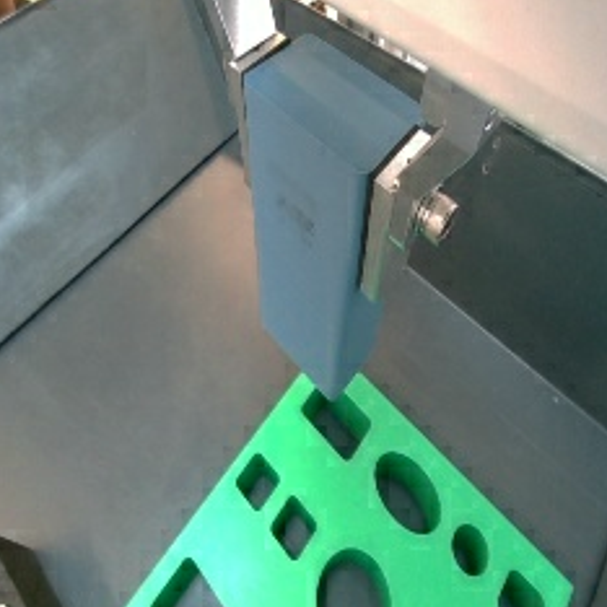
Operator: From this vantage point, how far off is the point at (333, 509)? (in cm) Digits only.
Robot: 31.6
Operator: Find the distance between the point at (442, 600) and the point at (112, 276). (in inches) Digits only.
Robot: 16.6
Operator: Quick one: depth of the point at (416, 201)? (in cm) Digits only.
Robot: 11.0
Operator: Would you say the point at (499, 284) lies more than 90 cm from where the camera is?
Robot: nope
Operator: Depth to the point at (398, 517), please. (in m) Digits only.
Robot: 0.358
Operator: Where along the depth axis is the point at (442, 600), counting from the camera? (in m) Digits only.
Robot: 0.288
